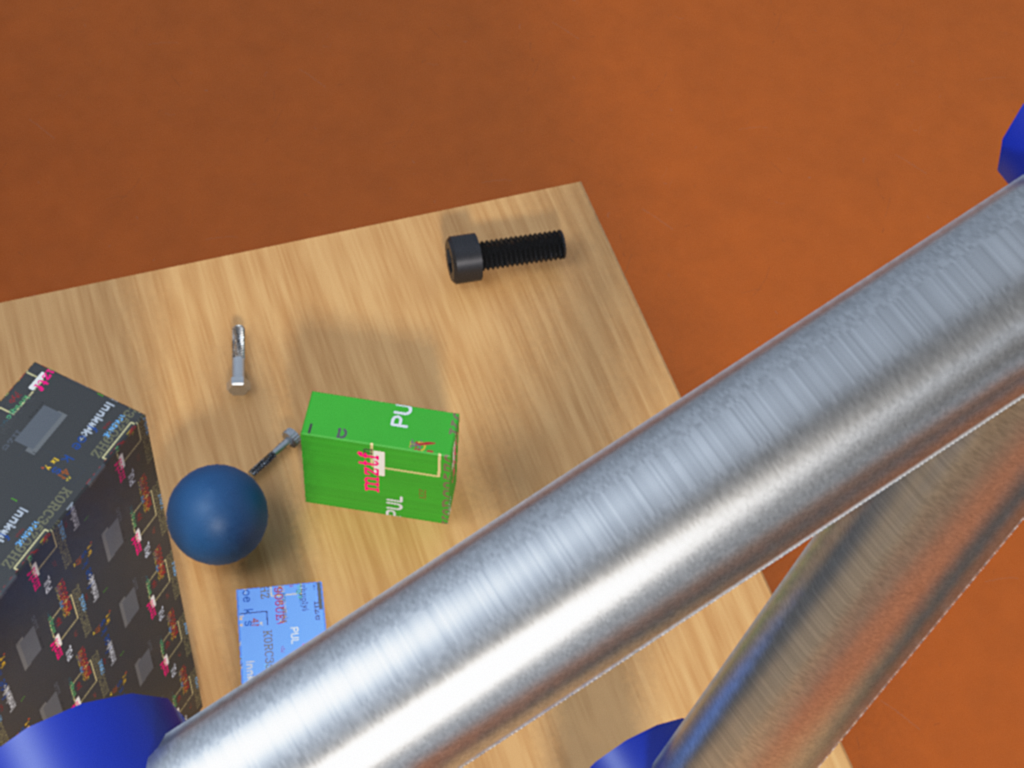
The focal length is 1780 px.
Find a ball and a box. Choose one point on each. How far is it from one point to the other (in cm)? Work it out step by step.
Ball: pixel (217, 514), depth ~ 97.7 cm
Box: pixel (380, 457), depth ~ 99.6 cm
Difference across the image ~ 9.3 cm
Depth difference = 99.6 - 97.7 = 1.9 cm
Distance = sqrt(difference across the image**2 + depth difference**2) = sqrt(9.3**2 + 1.9**2) = 9.5 cm
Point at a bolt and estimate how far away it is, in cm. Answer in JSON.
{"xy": [288, 440], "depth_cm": 106.1}
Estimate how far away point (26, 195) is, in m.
2.390
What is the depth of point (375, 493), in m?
1.027
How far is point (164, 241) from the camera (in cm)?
235.6
